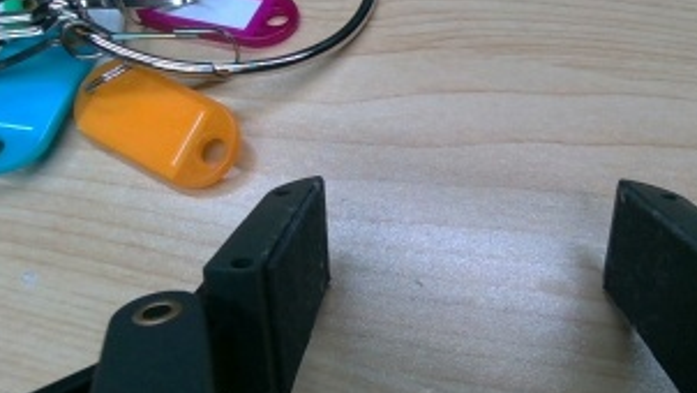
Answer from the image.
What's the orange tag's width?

2.2 cm

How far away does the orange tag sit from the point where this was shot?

11.8 cm

